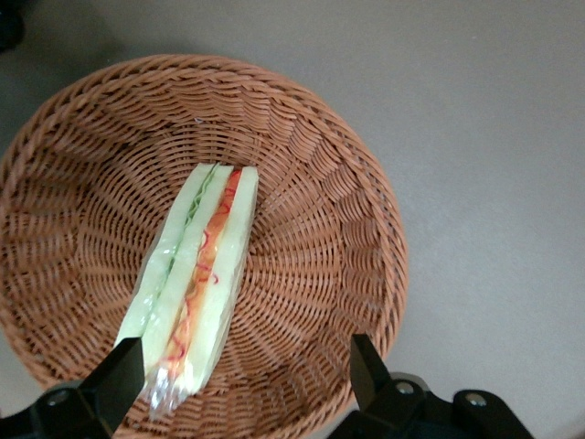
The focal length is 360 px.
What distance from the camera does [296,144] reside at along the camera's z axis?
0.253 m

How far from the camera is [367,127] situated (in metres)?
0.274

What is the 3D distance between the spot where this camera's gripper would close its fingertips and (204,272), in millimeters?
63

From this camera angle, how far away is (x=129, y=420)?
0.906ft

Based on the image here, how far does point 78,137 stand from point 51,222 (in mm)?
72

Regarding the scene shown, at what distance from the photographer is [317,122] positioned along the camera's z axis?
0.717 feet

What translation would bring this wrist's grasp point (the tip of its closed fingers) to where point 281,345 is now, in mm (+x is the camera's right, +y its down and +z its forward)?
(1, 49, 134)

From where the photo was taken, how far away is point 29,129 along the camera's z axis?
22.5 centimetres

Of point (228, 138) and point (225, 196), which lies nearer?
point (225, 196)

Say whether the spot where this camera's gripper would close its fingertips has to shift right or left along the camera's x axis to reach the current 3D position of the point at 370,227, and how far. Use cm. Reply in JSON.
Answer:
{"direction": "right", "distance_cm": 6.4}

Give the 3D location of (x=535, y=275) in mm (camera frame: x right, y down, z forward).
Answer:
(204, 44, 298)

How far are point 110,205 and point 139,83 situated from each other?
0.103 m

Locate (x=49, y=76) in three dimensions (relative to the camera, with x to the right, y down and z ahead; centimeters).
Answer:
(-18.6, -11.2, 26.8)

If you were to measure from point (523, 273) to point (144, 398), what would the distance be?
0.978 ft

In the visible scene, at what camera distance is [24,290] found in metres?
0.260

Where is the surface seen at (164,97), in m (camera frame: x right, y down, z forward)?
(-0.087, -0.084, 0.235)

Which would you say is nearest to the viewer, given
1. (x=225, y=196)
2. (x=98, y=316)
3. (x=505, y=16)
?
(x=225, y=196)

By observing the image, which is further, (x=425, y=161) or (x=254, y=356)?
(x=254, y=356)

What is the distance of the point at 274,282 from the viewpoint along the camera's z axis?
0.283 metres

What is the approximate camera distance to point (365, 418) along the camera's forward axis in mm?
85

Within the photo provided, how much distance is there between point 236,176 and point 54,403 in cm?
17.2

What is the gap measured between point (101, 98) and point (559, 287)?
38.2 cm

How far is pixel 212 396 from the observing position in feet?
0.986

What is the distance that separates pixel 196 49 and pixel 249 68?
0.074 meters

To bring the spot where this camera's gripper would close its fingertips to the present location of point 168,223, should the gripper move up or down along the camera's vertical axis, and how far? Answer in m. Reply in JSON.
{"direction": "up", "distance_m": 0.053}

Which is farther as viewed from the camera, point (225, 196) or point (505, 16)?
point (505, 16)

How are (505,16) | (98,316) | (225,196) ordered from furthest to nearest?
(98,316) > (505,16) > (225,196)
